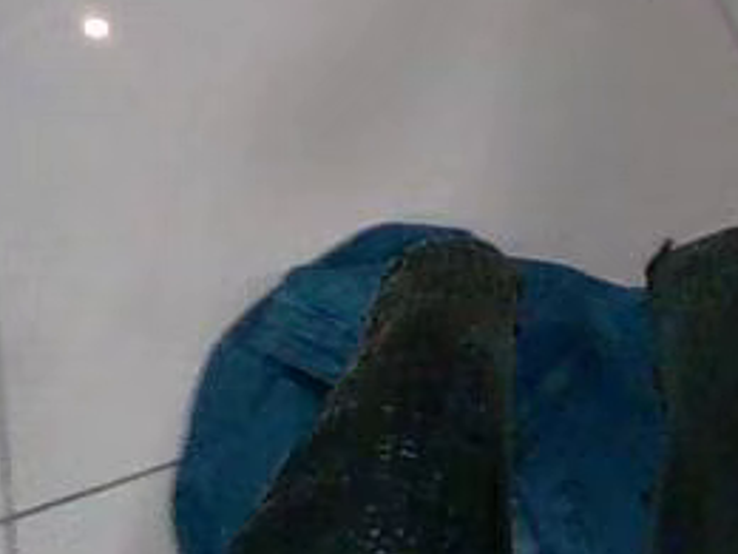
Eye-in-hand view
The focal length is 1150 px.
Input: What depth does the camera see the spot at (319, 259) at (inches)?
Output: 32.0
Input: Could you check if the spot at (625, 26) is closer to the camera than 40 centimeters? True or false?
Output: false
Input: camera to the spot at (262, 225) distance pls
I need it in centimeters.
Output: 87.3
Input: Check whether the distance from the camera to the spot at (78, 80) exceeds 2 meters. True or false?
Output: false
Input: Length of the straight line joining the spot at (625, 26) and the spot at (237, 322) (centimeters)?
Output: 37.2
